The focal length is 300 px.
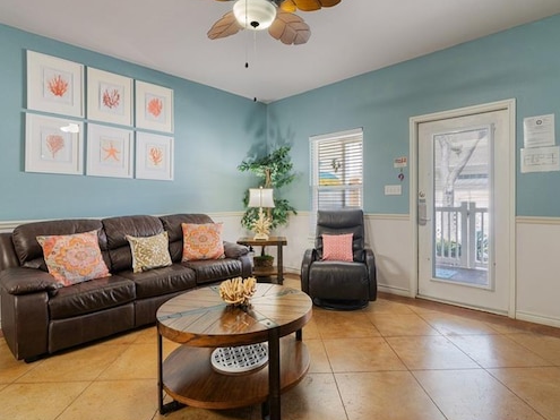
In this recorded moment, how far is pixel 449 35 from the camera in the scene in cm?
277

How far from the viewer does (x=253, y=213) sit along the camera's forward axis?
4.64 metres

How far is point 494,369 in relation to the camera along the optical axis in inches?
76.0

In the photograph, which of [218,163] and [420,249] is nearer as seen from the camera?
[420,249]

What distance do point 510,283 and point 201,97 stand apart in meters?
4.18

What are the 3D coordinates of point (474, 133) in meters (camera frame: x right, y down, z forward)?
(2.00, -0.79, 2.95)

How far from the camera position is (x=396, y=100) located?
344 centimetres

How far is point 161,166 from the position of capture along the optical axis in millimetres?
3804

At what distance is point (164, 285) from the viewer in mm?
2830

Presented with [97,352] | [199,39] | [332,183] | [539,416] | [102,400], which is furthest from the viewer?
[332,183]

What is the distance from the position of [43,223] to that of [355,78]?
3.69 m

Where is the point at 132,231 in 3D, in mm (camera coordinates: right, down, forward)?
(-1508, 217, 3230)

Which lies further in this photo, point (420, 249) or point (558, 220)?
point (420, 249)

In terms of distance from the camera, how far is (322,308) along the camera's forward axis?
10.3ft

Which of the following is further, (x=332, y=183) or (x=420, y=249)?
(x=332, y=183)

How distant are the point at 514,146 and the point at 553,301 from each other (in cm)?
141

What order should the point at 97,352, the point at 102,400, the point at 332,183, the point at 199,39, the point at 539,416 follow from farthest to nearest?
1. the point at 332,183
2. the point at 199,39
3. the point at 97,352
4. the point at 102,400
5. the point at 539,416

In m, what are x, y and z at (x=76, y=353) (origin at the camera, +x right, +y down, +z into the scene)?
(-1.51, 1.07, 2.38)

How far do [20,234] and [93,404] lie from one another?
1.67 meters

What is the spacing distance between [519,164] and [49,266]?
4149 millimetres

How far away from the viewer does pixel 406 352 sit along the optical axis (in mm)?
2198

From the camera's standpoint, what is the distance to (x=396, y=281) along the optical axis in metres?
3.53

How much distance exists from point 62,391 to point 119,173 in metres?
2.21
